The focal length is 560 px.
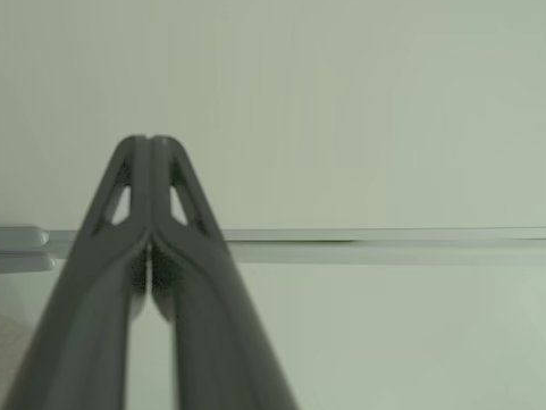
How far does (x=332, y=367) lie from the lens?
3.599ft

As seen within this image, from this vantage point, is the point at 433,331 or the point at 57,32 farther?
the point at 433,331

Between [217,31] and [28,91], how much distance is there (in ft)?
0.85

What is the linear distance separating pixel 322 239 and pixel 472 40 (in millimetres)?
352

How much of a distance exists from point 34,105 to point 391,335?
721mm

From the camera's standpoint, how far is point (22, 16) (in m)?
0.61

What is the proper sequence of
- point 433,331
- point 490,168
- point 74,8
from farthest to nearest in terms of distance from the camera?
point 433,331 > point 490,168 > point 74,8

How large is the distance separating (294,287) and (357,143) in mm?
283

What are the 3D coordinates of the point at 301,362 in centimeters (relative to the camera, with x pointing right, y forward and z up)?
(4.9, 107.8, -28.9)

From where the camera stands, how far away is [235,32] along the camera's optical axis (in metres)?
0.67

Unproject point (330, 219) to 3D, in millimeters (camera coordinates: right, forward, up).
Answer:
(85, 882, -20)

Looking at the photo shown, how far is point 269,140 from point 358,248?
24.2 cm

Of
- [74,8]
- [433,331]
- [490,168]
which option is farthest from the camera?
[433,331]

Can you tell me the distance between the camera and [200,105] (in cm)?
72.6

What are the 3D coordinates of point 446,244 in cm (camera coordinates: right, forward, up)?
(25.4, 91.6, -5.7)

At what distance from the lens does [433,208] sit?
87.7cm

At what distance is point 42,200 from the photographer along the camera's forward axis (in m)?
0.80

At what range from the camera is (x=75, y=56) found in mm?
653

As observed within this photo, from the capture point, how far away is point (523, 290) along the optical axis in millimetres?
986

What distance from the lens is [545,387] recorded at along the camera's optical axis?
1.17 meters

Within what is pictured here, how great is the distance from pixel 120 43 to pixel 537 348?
89.0 centimetres

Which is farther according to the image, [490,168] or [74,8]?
[490,168]

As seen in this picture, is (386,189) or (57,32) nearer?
(57,32)
